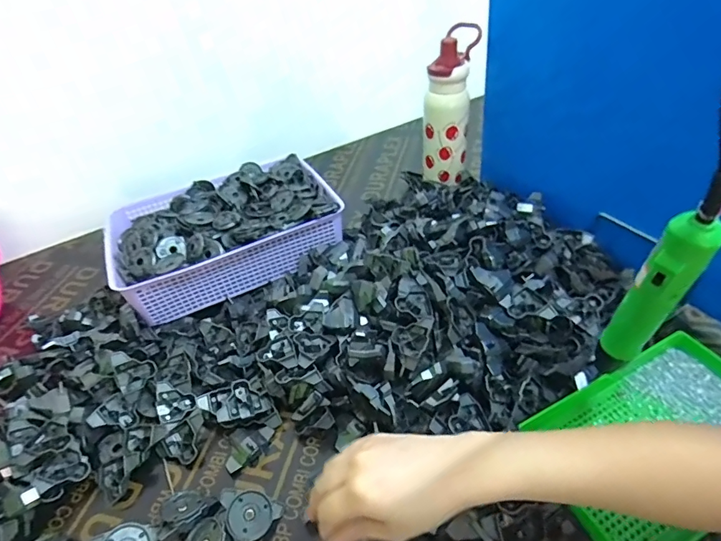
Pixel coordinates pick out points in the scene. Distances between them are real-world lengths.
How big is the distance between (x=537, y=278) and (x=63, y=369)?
1.964 ft

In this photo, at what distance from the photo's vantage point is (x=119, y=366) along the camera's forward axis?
1.730 ft

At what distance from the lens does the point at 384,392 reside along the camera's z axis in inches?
18.74

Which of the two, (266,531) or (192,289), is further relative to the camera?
(192,289)

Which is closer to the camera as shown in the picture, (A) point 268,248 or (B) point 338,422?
(B) point 338,422

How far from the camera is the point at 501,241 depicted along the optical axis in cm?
60.3

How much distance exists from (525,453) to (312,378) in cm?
24.0

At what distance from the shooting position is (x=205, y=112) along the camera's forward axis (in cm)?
79.5

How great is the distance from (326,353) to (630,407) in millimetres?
334

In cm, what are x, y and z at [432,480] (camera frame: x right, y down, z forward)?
(5.0, 14.7, 31.3)

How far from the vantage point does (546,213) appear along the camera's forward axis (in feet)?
2.337

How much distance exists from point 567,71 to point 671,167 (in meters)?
0.172

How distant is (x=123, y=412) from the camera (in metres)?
0.526

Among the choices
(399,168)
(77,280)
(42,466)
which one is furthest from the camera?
(399,168)

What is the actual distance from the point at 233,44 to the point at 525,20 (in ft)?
1.508

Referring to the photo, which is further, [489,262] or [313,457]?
[489,262]

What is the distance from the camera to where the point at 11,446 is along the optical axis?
472 millimetres

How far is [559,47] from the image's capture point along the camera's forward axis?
0.540 m

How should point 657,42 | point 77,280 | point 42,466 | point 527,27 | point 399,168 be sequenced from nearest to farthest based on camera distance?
point 657,42
point 42,466
point 527,27
point 77,280
point 399,168

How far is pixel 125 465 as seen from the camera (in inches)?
18.33

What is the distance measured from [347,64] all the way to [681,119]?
19.37 inches

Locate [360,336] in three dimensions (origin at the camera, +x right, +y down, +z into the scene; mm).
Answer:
(0, 73, 491)

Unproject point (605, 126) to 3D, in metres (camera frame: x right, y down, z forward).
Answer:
(0.287, -0.169, 0.524)
